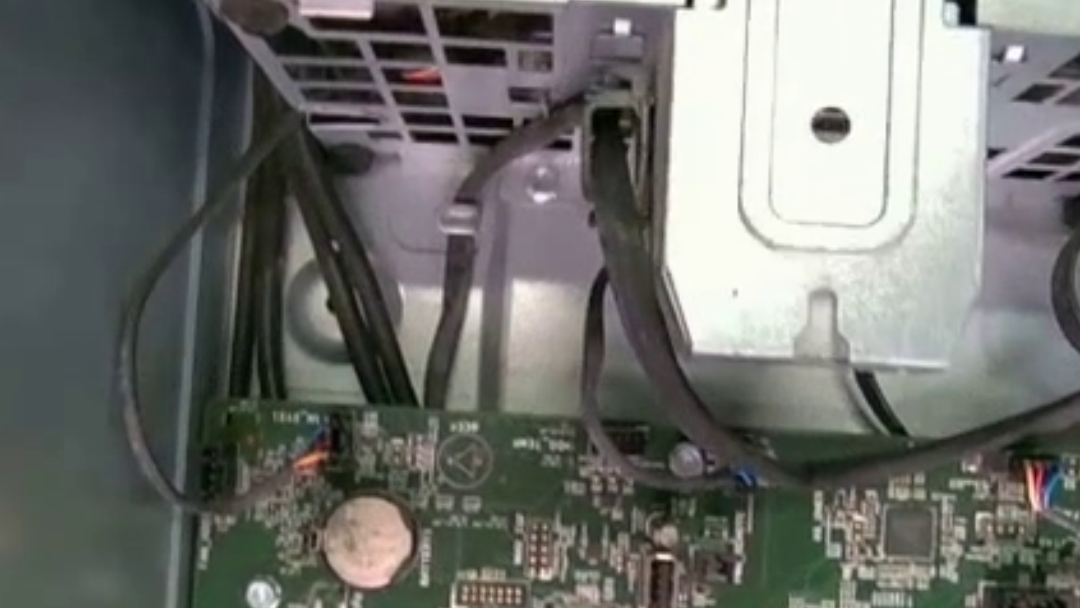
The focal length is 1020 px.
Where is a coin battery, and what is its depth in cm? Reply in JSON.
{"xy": [368, 537], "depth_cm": 22.5}
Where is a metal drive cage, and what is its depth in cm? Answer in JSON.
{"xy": [828, 83], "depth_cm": 15.2}
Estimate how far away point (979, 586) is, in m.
0.231
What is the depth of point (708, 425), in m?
0.177
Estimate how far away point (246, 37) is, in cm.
17.7
